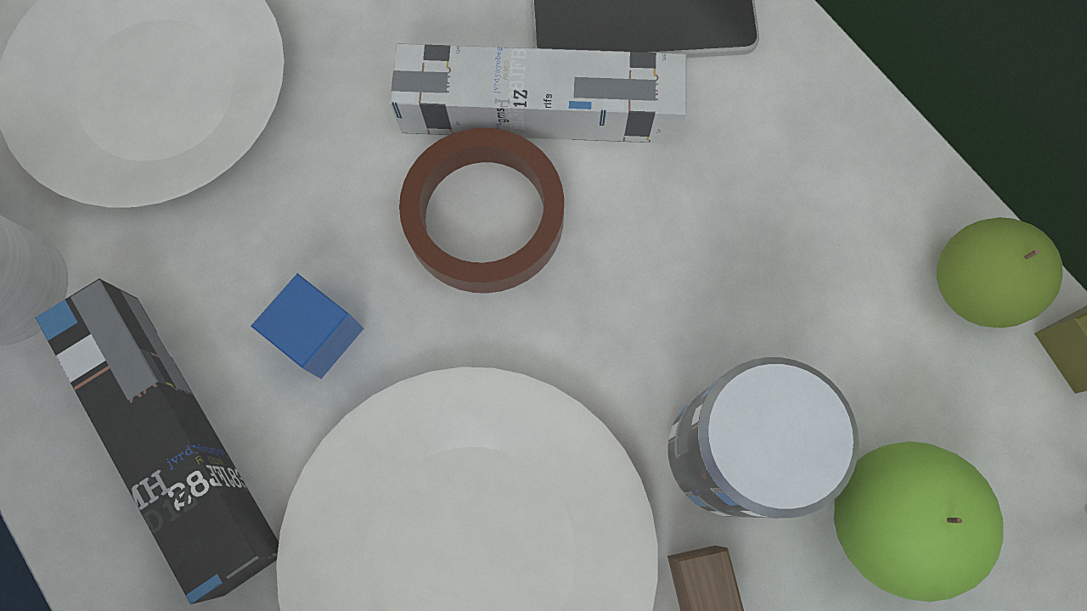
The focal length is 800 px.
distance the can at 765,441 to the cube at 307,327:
25.6 centimetres
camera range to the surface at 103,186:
50.3 centimetres
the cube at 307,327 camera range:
45.5 centimetres
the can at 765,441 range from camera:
36.7 centimetres
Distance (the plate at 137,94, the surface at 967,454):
57.0 centimetres
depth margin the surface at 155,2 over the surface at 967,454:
7.3 centimetres
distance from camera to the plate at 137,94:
53.3 centimetres
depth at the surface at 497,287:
49.0 centimetres
